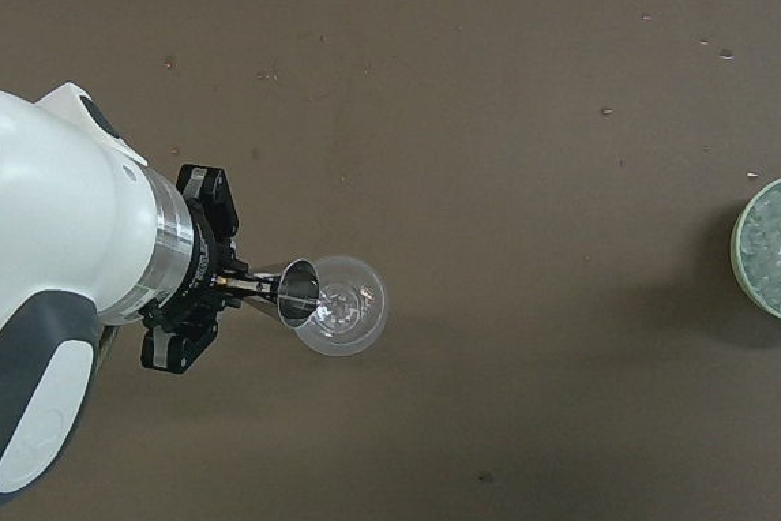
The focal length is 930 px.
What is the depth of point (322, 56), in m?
0.876
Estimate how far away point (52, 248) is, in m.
0.357
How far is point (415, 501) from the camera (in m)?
0.834
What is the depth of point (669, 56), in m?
0.879
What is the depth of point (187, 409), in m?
0.839
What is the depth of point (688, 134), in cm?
87.2
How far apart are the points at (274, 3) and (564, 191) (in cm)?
32.3
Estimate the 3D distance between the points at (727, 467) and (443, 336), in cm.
27.8
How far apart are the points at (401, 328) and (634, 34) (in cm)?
35.3
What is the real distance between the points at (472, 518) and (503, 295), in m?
0.201
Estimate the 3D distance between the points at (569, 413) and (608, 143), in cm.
25.2
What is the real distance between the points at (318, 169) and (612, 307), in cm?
29.6
